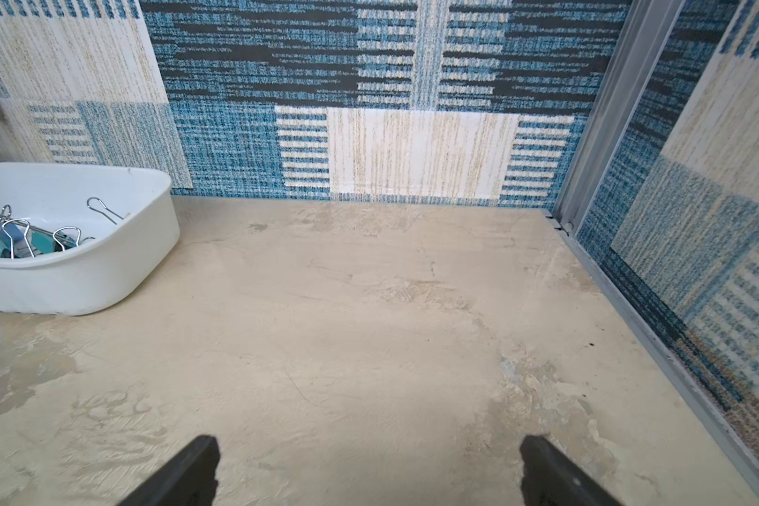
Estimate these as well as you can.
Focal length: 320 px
Operator: How far is it from the fingertips to the white storage box near (73, 282)? Give it in metres. Digits only.
Robot: 0.288
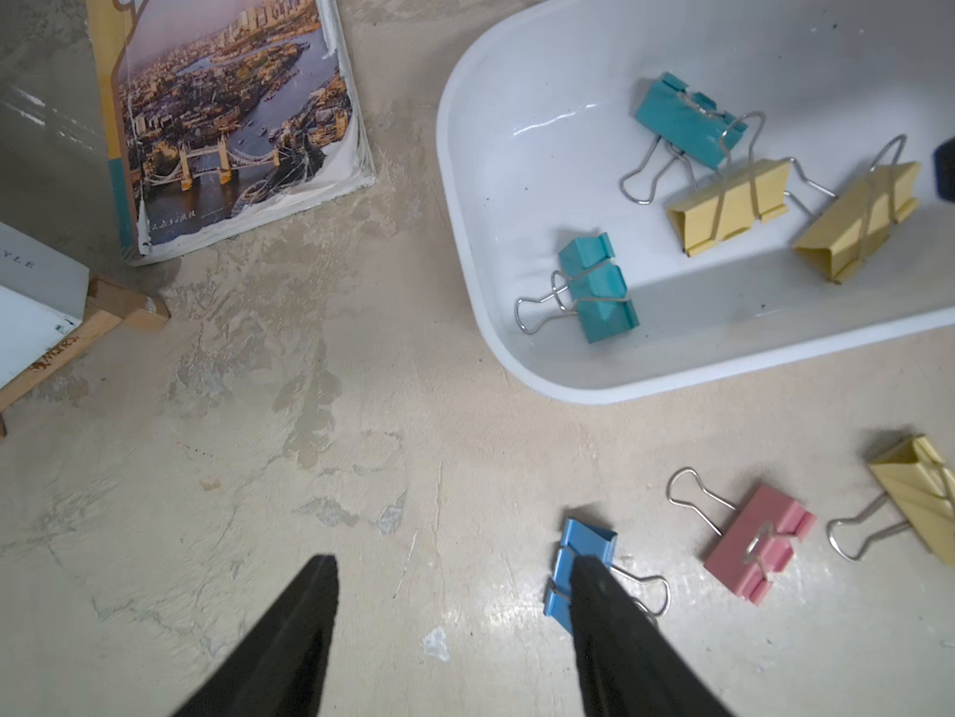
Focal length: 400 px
Operator: How far is it from the fingertips to the yellow clip near (847, 232)? Give it in metres. Digits only.
Robot: 0.224
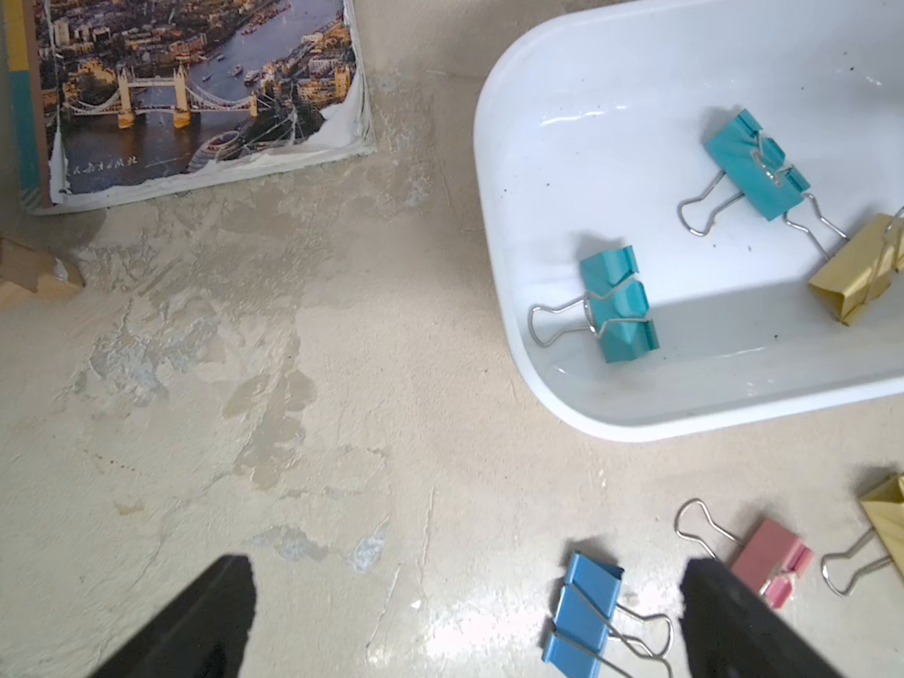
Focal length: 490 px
Operator: How far is it from the fingertips to the yellow clip near (852, 281)? Give it in metres. Digits only.
Robot: 0.236
